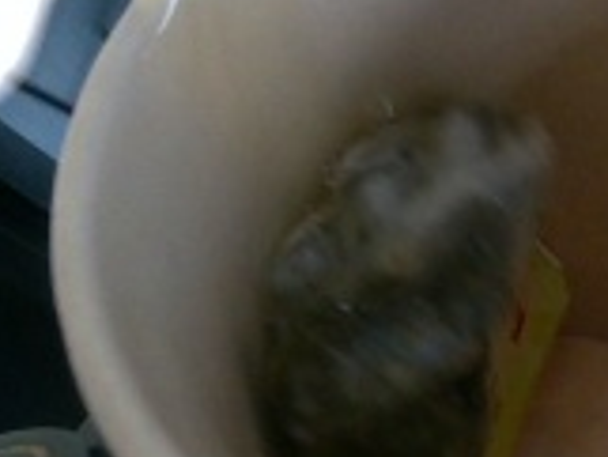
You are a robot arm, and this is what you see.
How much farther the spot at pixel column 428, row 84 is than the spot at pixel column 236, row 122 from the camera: 2.6 centimetres.
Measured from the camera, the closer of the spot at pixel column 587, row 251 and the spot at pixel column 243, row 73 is the spot at pixel column 243, row 73.
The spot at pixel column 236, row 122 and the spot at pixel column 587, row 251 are 8.6 centimetres apart.
